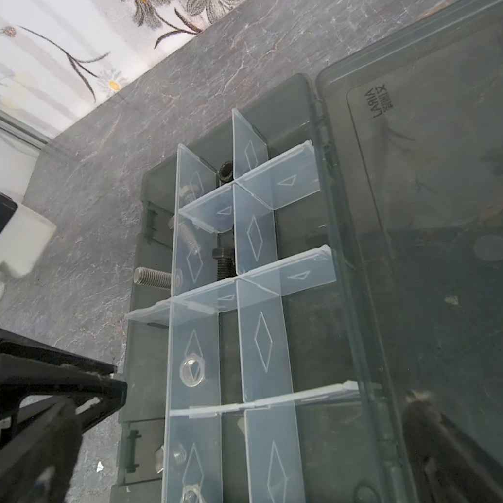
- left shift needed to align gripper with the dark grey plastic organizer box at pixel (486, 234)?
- no
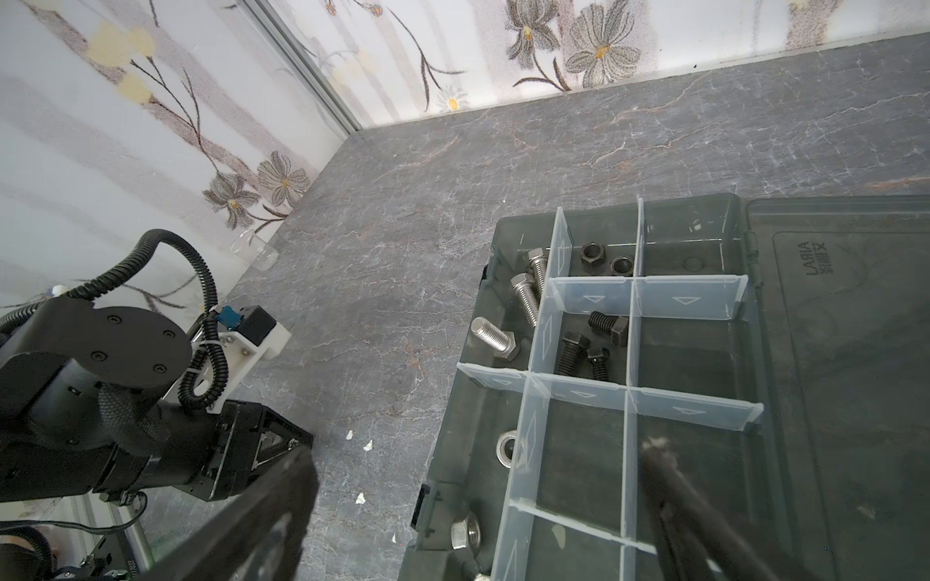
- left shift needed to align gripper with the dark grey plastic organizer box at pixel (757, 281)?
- no
